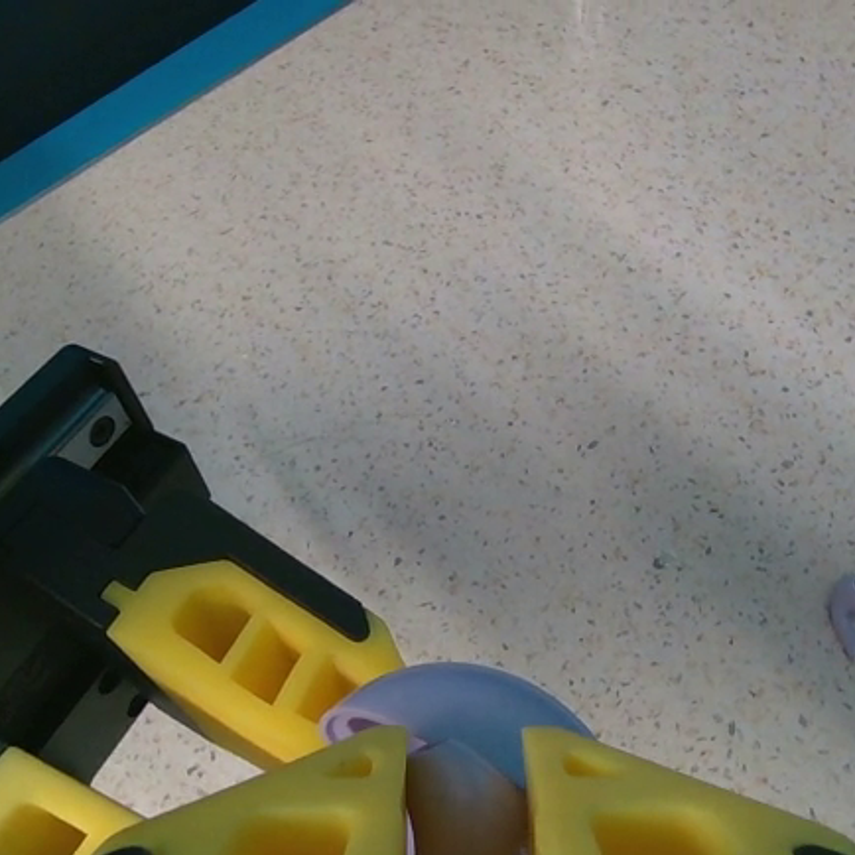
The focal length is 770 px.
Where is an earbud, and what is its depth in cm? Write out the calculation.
Location: (850, 599)
Edges: (851, 576), (851, 658)
Apparent size = 658 - 576 = 82 px
Real size ≈ 3.2 cm
Distance from the camera = focal length × real size / apparent size = 770 × 3.2 / 82 = 30.0 cm
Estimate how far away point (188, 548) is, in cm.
12.1
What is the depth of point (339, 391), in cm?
40.2
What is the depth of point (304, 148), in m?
0.493
